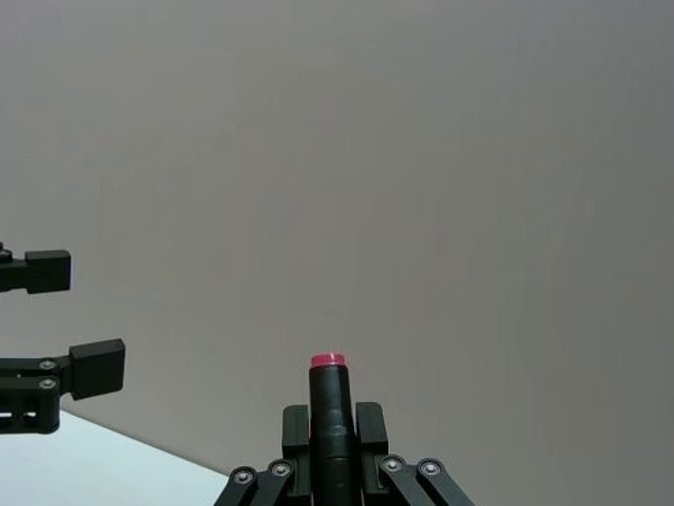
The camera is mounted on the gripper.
[request] Of the point at (655, 341) and the barrel at (326, 415), which one is farther from the camera?
[reply] the point at (655, 341)
[request] closer one? the point at (134, 41) / the point at (472, 234)
[reply] the point at (472, 234)
[request] Give me the depth of the point at (74, 207). Roughly is fine.
[reply] 44cm
[request] Distance of the point at (655, 341) relative to the barrel at (326, 415)? Roughly is fine.
[reply] 24cm
